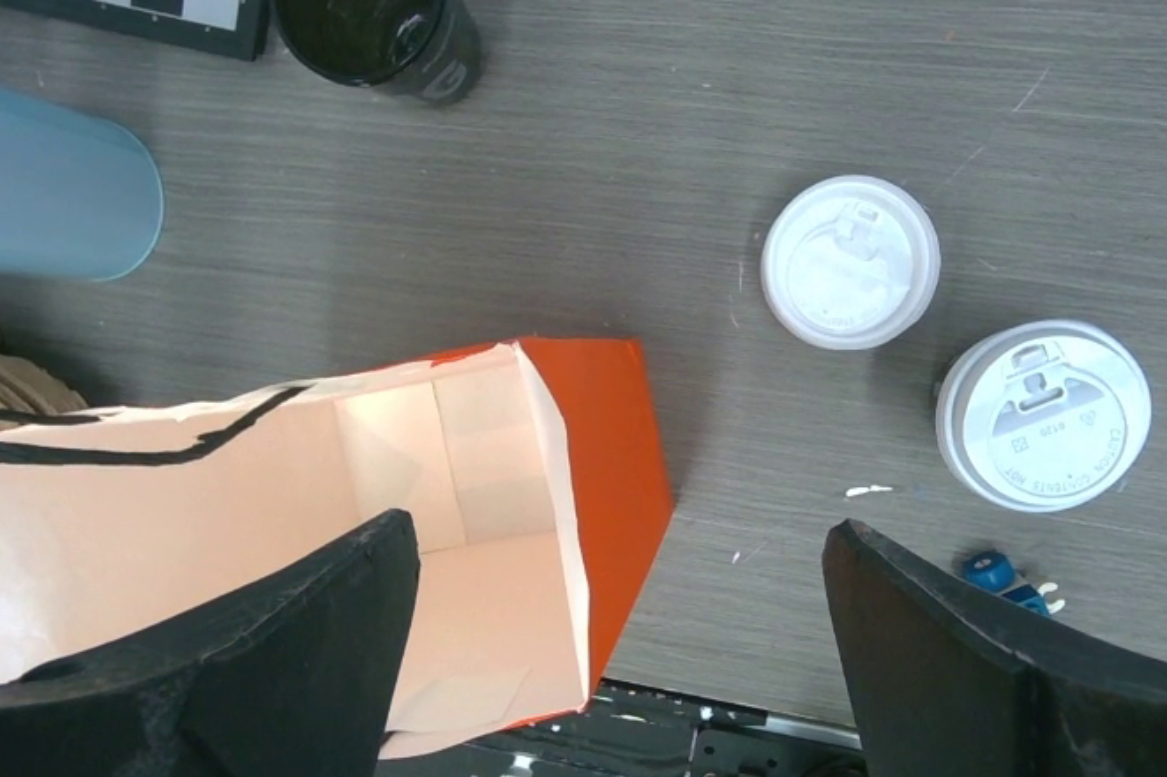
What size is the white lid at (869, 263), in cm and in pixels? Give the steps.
Physical span: about 9.3 cm
Edge pixels: (763, 263), (940, 263)
Span in pixels = 940 - 763 = 177 px
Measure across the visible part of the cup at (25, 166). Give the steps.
Physical span: about 9.8 cm
Edge pixels: (18, 272), (31, 97)
Span in pixels = sqrt((31 - 18)^2 + (272 - 97)^2) = 175 px
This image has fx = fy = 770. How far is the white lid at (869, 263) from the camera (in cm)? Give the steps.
Depth = focal length * physical span / span in pixels = 770 * 9.3 / 177 = 40.5 cm
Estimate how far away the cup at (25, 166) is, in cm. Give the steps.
Depth = focal length * physical span / span in pixels = 770 * 9.8 / 175 = 43.1 cm
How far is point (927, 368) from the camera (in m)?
0.448
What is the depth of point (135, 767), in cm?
6.4
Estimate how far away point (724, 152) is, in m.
0.448
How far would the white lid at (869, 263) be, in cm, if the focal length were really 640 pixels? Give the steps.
Depth = focal length * physical span / span in pixels = 640 * 9.3 / 177 = 33.6 cm
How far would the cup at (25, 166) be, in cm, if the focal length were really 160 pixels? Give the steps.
Depth = focal length * physical span / span in pixels = 160 * 9.8 / 175 = 9.0 cm
